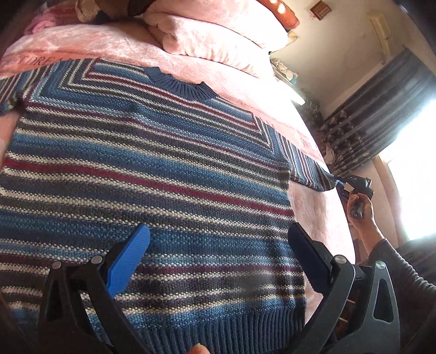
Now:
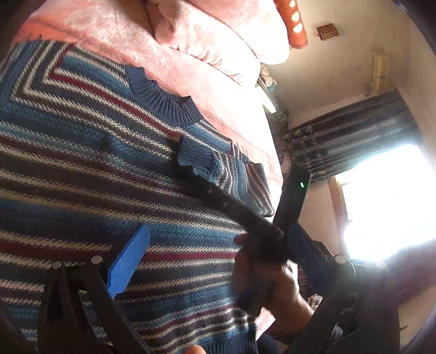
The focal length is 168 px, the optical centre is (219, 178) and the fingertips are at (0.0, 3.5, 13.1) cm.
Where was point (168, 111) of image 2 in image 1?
[184, 91]
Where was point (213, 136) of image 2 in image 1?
[231, 108]
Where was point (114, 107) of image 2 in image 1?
[138, 89]
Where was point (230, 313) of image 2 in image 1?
[269, 278]
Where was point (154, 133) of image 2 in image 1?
[173, 103]
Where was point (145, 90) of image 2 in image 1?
[162, 79]
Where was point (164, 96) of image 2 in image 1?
[179, 82]
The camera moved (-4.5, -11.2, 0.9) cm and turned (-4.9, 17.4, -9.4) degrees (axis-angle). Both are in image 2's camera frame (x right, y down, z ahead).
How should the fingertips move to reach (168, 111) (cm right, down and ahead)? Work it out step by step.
In image 1: (184, 91)
Lens distortion: too large to triangulate
Depth by eye ~ 24.6 cm
Right of the camera ~ -8.1 cm
Down from the camera ~ -10.8 cm
From the fingertips = (right, down, depth) - fingertips = (-8.1, -10.8, 24.6) - (0.0, 3.5, 13.1) = (-8.1, -14.3, 11.5) cm
Between the fingers? no
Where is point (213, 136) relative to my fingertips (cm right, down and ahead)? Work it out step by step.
In image 1: (231, 108)
Lens distortion: too large to triangulate
Depth by eye ~ 33.0 cm
Right of the camera ~ -1.2 cm
Down from the camera ~ -8.4 cm
From the fingertips = (right, down, depth) - fingertips = (-1.2, -8.4, 33.0) - (0.0, 3.5, 13.1) = (-1.2, -11.9, 19.9) cm
Between the fingers? no
